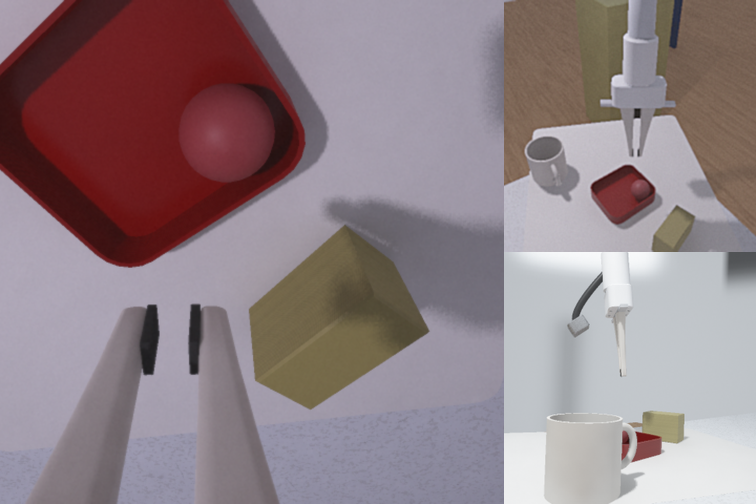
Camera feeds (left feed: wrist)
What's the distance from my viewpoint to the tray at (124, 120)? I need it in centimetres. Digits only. 22.0
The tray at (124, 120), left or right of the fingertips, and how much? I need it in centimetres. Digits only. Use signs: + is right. -3.3
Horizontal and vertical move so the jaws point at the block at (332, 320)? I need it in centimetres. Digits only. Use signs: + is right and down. (+6.9, +7.1)
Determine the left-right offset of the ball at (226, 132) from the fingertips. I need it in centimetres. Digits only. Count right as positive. +1.5
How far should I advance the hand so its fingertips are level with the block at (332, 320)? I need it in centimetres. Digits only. 8.7
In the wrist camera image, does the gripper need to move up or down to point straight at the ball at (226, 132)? up
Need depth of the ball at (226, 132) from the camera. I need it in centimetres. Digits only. 18.1
